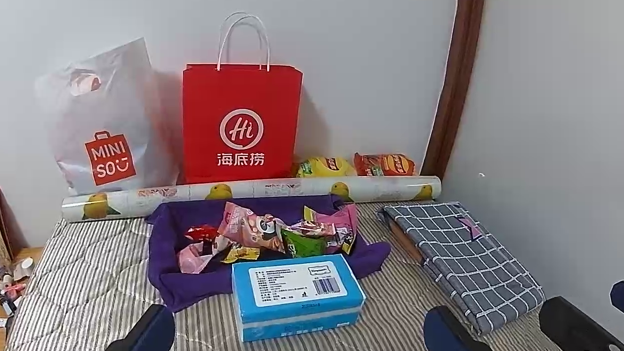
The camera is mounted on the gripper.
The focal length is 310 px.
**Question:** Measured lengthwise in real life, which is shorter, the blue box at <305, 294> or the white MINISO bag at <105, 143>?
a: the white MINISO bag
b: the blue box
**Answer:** b: the blue box

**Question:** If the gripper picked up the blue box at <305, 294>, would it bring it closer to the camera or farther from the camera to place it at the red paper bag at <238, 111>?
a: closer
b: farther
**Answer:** b: farther

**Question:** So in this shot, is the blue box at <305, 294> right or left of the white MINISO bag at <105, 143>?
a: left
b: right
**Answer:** b: right

